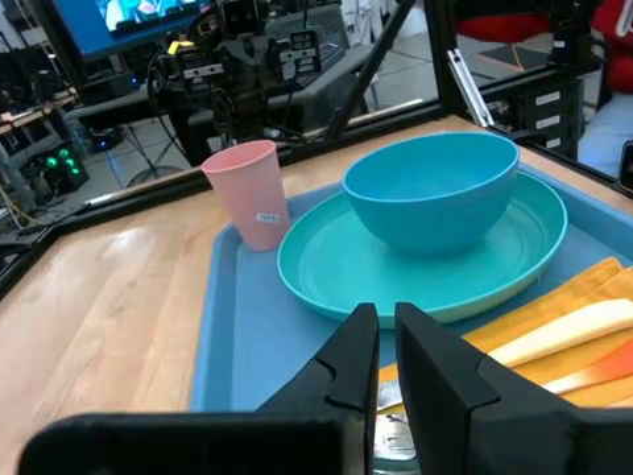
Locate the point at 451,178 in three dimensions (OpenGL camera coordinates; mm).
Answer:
(132, 57, -409)

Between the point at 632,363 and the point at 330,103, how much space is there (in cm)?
91.1

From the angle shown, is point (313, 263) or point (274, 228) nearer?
point (313, 263)

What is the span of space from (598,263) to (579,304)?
2.62 inches

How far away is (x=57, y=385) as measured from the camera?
15.19 inches

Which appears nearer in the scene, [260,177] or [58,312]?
[260,177]

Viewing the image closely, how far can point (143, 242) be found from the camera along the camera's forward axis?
627mm

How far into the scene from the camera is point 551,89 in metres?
0.769

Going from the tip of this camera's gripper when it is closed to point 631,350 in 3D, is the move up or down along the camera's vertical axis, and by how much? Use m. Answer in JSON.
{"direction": "down", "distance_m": 0.044}

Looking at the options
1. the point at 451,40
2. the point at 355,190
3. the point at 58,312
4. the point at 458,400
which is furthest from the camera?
the point at 451,40

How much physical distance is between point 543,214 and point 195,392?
1.015 ft

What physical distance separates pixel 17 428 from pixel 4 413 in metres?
0.032

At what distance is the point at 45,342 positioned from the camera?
1.497 feet

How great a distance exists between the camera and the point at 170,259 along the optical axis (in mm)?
550

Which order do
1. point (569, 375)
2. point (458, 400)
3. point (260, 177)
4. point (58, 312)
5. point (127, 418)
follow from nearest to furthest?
point (127, 418)
point (458, 400)
point (569, 375)
point (260, 177)
point (58, 312)

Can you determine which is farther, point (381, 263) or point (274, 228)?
point (274, 228)

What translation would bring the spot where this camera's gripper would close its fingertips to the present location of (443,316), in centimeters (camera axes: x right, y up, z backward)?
(6.8, -3.2, -16.9)

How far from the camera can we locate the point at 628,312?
0.241m

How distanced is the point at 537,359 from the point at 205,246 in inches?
16.46

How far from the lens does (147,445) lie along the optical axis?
3.7 centimetres

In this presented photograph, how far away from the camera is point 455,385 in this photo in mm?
63

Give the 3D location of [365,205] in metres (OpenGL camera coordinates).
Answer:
(0.038, 0.025, -0.327)

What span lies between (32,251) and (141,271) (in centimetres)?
27.0

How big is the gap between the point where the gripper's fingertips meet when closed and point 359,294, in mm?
257

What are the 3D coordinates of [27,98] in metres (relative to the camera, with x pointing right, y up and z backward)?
(-3.293, 1.587, -5.032)

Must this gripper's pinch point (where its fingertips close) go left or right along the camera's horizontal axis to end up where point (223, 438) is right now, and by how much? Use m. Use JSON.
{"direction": "left", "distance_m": 0.024}

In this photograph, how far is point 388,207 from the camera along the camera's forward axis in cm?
31.3
